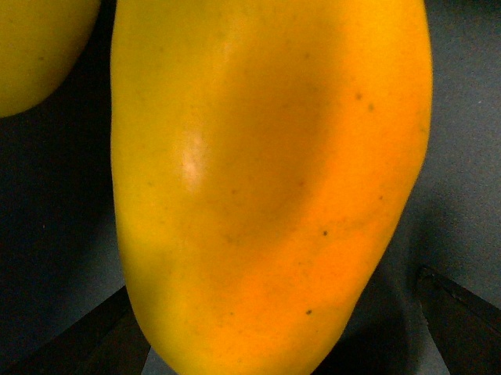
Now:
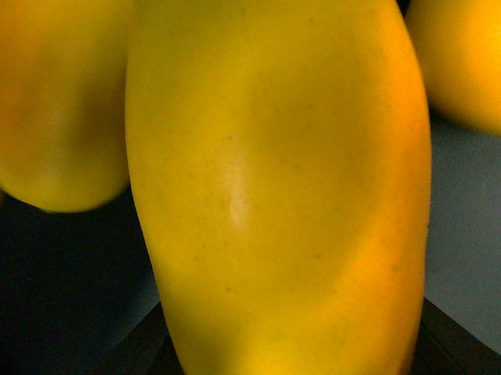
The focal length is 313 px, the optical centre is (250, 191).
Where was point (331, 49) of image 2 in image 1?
out of view
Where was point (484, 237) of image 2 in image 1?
out of view
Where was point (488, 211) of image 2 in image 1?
out of view
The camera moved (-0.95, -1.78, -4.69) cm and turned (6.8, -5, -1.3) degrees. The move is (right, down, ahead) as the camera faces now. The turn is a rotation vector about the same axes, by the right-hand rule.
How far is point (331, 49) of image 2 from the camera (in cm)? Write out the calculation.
Same point in image 1: out of view, so can't triangulate
Depth by eye ≈ 5.2 cm
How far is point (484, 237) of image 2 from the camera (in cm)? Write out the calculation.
Same point in image 1: out of view, so can't triangulate
Depth by eye ≈ 12.2 cm
